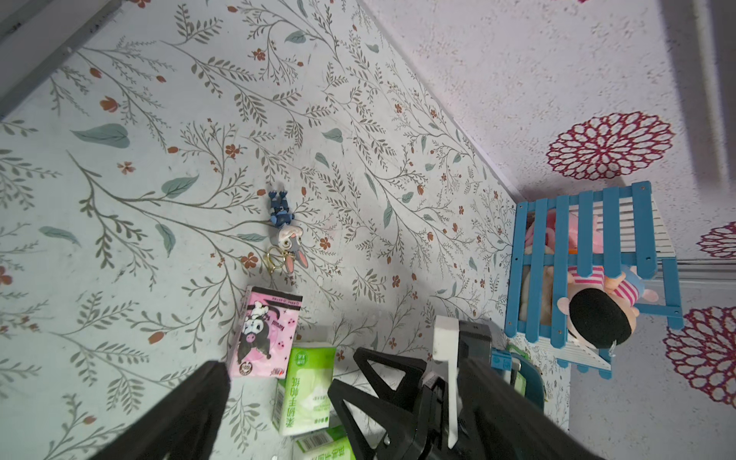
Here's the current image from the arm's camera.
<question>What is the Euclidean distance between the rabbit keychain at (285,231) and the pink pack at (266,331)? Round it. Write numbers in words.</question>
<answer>four inches</answer>
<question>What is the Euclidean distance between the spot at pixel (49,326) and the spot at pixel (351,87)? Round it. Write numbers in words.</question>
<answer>fifteen inches</answer>
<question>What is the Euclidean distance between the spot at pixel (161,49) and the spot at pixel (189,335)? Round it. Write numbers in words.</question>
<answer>nine inches</answer>
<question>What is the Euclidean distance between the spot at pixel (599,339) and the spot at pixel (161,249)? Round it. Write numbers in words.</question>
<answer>twenty-six inches</answer>
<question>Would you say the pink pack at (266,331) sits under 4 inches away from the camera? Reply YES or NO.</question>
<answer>NO</answer>
